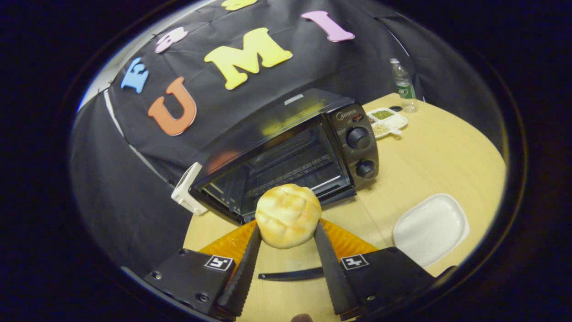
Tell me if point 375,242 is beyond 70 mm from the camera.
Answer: Yes.
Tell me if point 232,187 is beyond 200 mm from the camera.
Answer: Yes.
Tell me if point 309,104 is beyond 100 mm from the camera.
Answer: Yes.
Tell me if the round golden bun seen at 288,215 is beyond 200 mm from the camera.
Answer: No.
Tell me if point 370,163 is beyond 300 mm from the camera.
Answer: No.
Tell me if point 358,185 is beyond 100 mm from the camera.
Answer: Yes.
